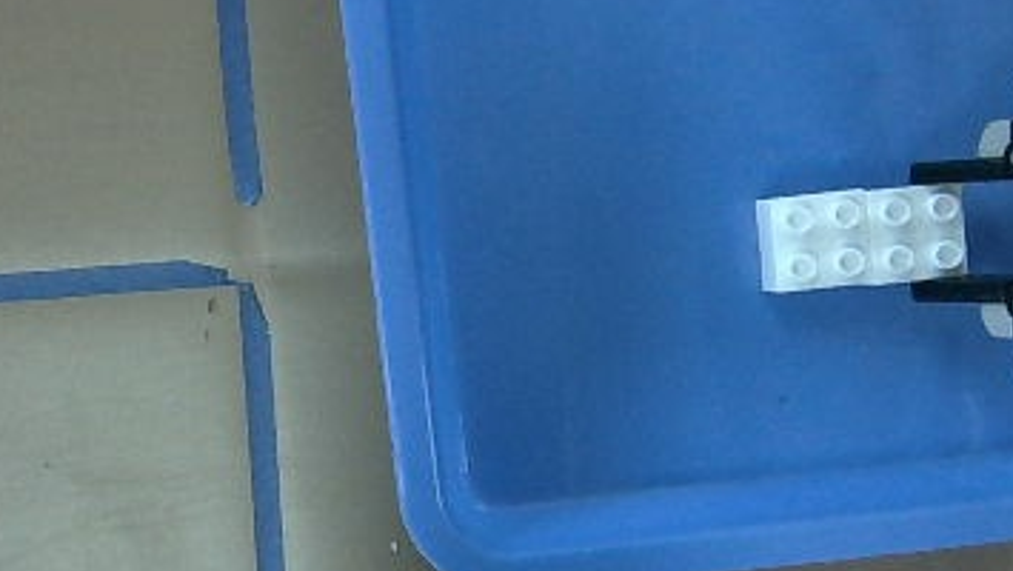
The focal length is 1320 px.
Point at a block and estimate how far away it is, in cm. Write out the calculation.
Pixel: (863, 238)
Edges: (760, 245), (962, 232)
Size in pixels = √((962 − 760)² + (245 − 232)²) = 202 px
True size ≈ 6.8 cm
Distance from the camera = focal length × true size ÷ size in pixels = 1320 × 6.8 ÷ 202 = 44.4 cm
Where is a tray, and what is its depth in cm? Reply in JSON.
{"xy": [620, 87], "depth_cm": 46.3}
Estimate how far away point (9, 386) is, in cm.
47.5
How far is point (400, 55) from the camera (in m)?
0.459
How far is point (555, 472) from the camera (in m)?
0.475
